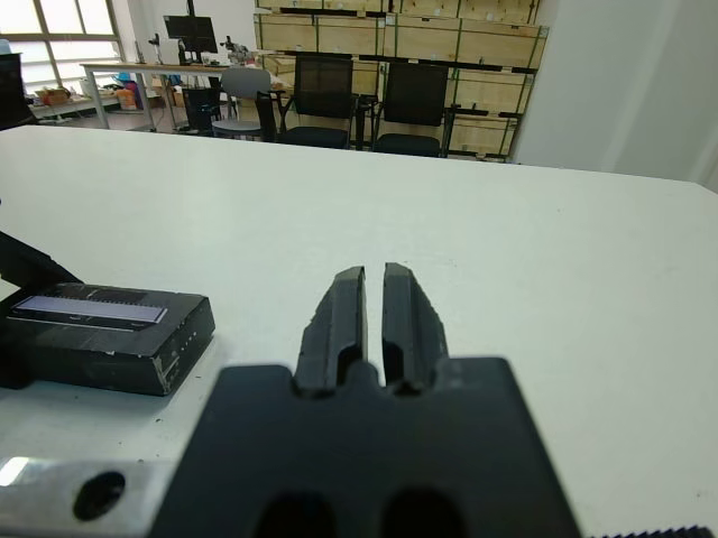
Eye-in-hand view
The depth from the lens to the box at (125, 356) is 15.7 cm.
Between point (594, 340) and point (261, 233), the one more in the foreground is point (594, 340).
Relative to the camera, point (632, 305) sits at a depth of 25.4 cm.
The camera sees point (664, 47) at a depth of 153.1 cm.
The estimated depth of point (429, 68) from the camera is 210.6 cm.
